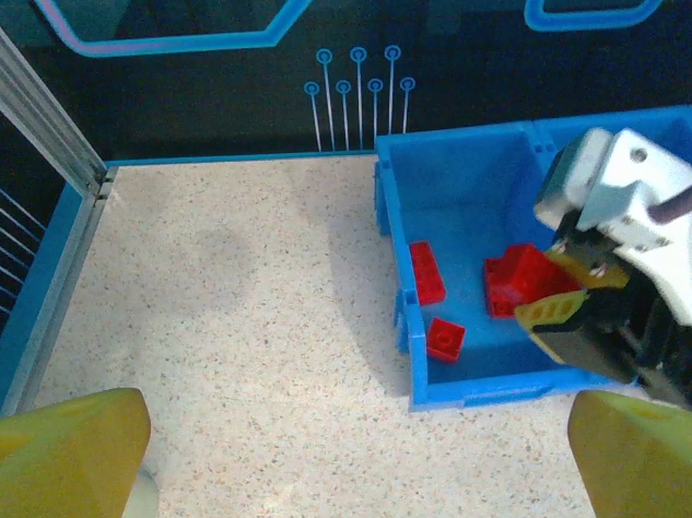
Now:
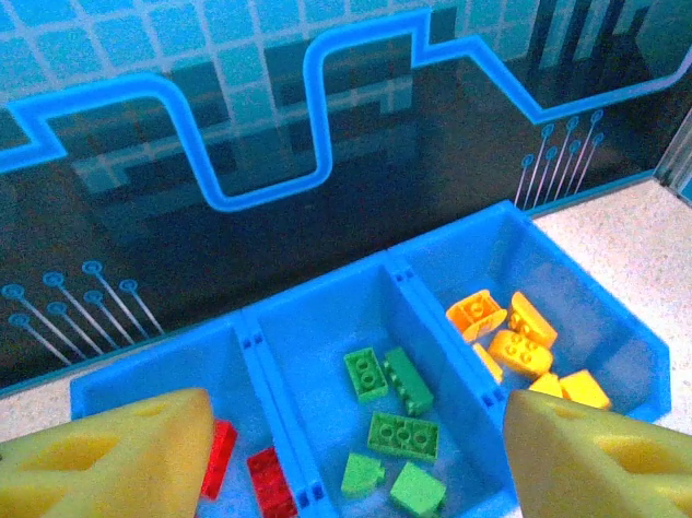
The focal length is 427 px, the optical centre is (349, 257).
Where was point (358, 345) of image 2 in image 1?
hidden
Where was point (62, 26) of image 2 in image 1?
out of view
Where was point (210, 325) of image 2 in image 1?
[504, 126]
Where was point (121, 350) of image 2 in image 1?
[364, 151]
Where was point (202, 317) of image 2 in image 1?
hidden
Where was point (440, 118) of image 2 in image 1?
out of view
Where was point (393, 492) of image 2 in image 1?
hidden
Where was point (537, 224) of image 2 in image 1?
out of view
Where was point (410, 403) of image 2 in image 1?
hidden
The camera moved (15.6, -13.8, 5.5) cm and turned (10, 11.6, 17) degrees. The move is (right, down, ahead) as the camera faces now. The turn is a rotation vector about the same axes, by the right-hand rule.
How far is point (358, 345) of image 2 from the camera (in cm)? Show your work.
Match in image 1: hidden, so can't triangulate
Depth ≈ 47.8 cm
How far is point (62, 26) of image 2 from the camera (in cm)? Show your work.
Match in image 1: out of view, so can't triangulate
Depth ≈ 28.2 cm
